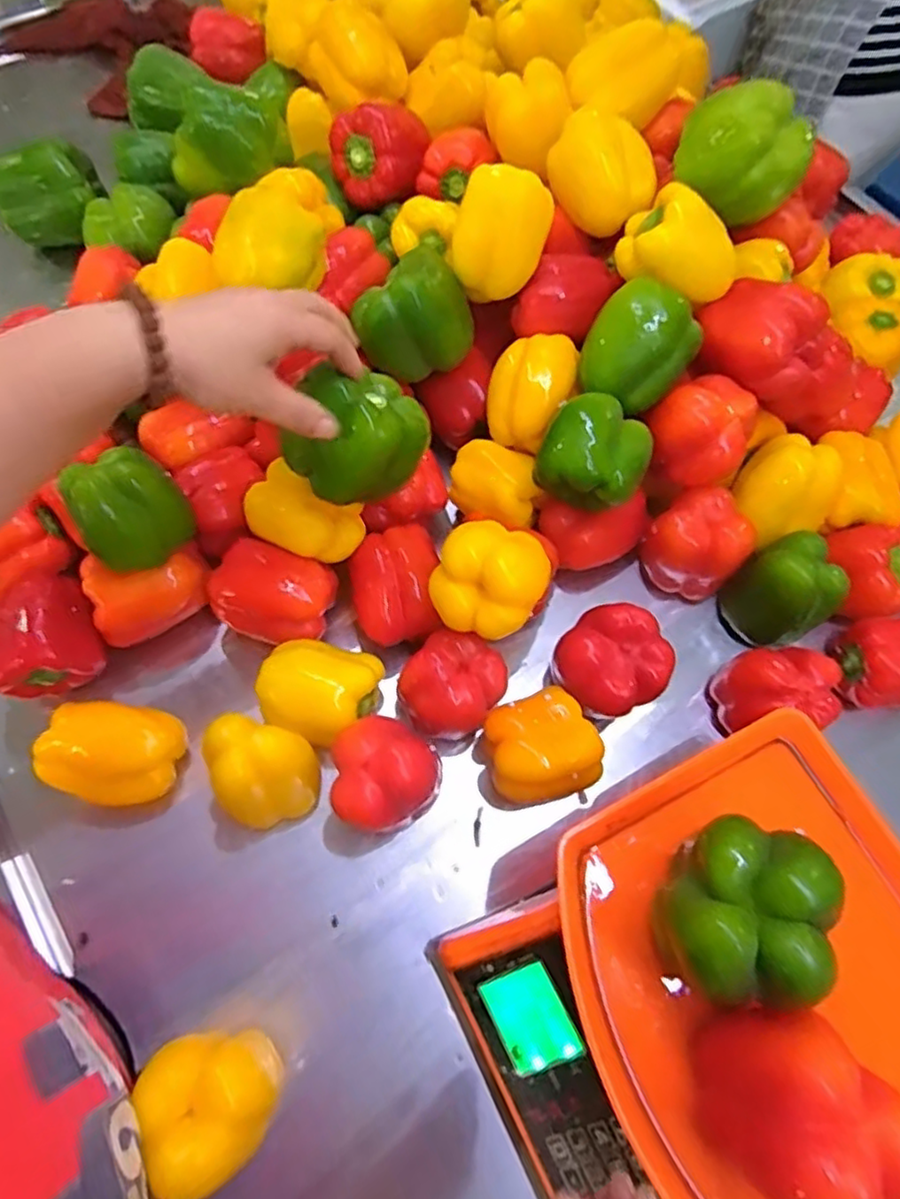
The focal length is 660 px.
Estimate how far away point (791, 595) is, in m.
0.507
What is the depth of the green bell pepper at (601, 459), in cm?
51.5
